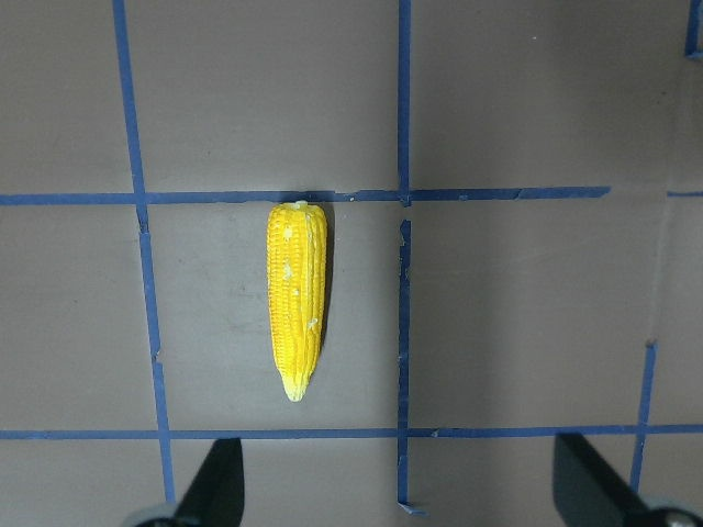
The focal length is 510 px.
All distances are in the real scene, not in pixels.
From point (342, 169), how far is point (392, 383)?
21.3 cm

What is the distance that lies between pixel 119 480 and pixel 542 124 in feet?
1.776

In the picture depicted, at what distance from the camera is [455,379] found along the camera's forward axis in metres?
0.500

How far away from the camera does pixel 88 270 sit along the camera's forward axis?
47.7cm

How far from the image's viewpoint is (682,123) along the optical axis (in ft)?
1.457

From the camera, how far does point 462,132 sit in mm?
447

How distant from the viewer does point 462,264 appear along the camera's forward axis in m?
0.474

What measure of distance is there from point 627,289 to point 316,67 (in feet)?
1.146

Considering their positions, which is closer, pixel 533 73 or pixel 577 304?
pixel 533 73

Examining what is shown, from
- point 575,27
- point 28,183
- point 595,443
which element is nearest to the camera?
point 575,27

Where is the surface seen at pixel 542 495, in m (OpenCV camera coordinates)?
(0.195, 0.240, 0.529)

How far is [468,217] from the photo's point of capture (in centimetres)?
46.4

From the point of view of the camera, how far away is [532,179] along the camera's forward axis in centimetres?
45.6

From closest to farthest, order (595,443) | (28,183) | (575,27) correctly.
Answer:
(575,27) < (28,183) < (595,443)

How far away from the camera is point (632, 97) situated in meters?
0.439

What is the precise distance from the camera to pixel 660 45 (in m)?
0.430

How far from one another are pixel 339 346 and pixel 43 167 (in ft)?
1.033

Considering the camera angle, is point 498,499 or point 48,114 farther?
point 498,499

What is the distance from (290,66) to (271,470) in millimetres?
393

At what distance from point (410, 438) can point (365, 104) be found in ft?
1.071

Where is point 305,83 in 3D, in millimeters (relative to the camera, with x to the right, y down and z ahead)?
(-42, -156, 438)

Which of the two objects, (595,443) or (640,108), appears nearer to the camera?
(640,108)

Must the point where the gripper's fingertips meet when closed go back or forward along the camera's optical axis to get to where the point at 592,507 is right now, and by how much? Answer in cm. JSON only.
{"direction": "back", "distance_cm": 4.0}

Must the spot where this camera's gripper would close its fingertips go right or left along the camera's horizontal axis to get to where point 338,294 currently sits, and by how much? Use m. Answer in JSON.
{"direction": "left", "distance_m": 0.027}

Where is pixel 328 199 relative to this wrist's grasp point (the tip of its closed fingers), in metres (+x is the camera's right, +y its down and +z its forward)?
(-0.036, -0.118, 0.301)

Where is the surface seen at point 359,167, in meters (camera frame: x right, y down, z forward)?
(0.005, -0.088, 0.454)

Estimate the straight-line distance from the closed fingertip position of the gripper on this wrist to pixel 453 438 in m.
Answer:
0.383
